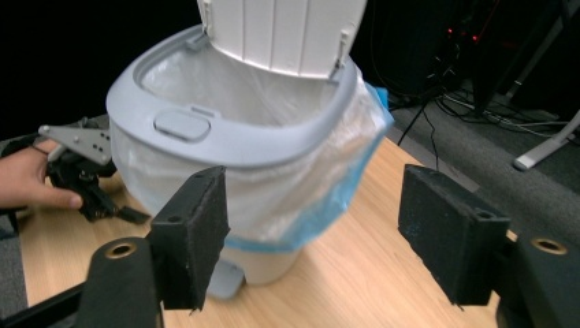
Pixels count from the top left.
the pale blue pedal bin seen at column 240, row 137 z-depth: 19.8 cm
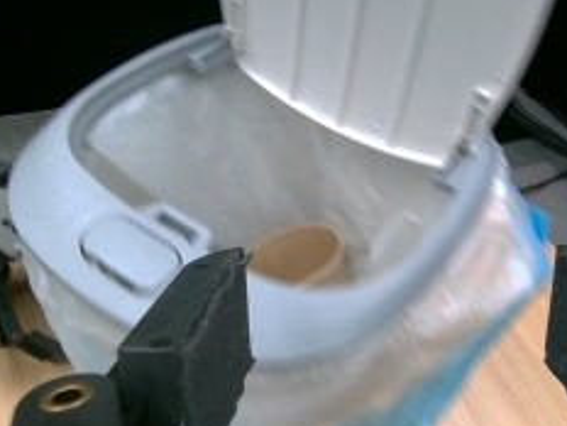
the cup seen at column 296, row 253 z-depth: 38.7 cm
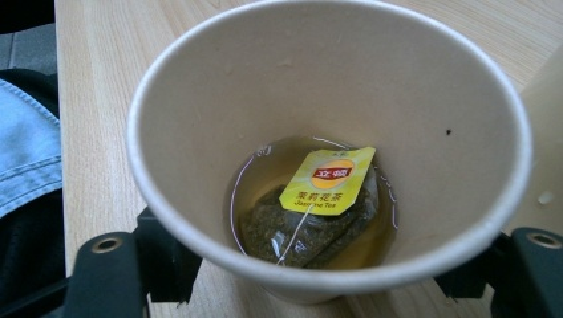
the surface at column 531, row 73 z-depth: 17.5 cm
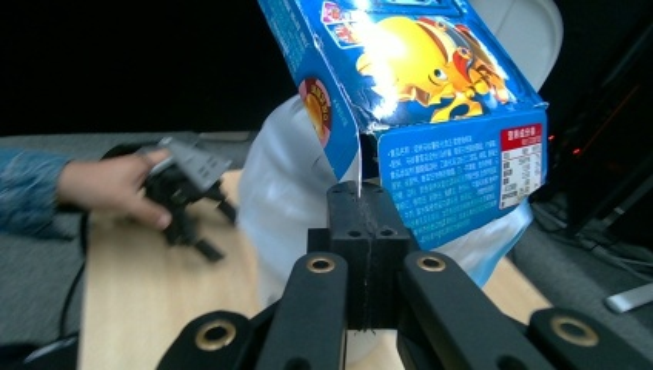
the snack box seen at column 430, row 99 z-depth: 14.6 cm
